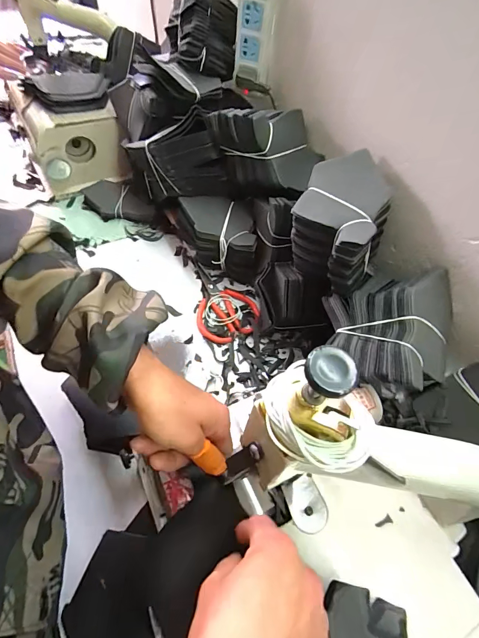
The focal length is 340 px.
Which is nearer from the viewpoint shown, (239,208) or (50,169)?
(239,208)

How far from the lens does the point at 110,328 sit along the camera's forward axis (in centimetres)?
27.0

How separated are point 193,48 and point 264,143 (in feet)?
0.789

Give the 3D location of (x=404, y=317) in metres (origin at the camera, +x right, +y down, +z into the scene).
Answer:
(0.182, -0.002, 0.370)

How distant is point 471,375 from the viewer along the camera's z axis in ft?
1.232

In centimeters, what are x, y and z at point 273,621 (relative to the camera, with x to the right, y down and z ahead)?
(1.8, 15.7, 18.1)

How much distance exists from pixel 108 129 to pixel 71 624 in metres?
0.774

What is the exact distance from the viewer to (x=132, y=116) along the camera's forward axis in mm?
609

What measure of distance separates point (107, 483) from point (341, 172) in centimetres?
51.1

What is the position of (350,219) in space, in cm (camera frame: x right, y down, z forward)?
(13.0, -11.7, 39.1)

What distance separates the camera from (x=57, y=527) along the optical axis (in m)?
0.359

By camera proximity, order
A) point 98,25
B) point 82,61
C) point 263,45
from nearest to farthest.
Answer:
point 263,45
point 98,25
point 82,61

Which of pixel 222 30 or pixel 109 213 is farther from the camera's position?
pixel 109 213

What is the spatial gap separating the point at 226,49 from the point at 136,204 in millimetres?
328

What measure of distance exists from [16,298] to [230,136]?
0.386 meters

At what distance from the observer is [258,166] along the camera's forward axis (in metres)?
0.525

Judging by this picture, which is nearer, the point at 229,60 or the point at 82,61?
the point at 229,60

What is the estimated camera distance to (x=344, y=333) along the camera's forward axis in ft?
1.333

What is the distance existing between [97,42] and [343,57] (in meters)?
1.092

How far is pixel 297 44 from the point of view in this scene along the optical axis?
461 millimetres

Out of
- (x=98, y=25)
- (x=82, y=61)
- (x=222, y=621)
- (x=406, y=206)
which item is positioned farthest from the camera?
(x=82, y=61)

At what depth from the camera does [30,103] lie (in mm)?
662

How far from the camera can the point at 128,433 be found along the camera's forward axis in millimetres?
445
